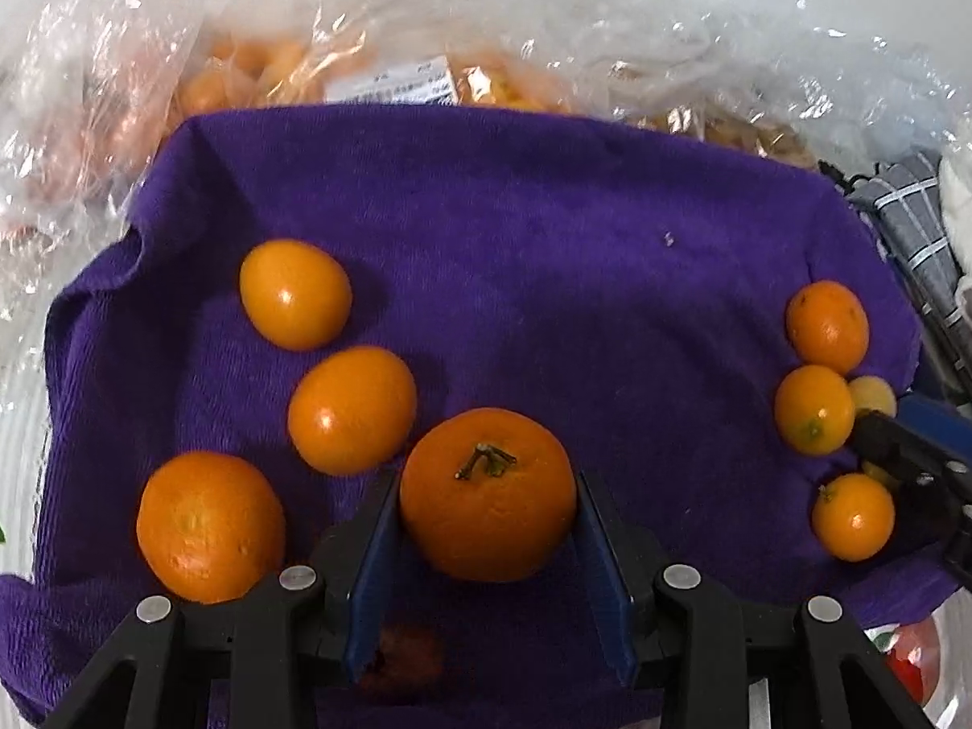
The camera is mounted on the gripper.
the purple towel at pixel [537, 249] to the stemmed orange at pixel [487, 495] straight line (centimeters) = 11.7
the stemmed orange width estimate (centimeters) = 3.9
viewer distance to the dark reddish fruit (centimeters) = 9.4
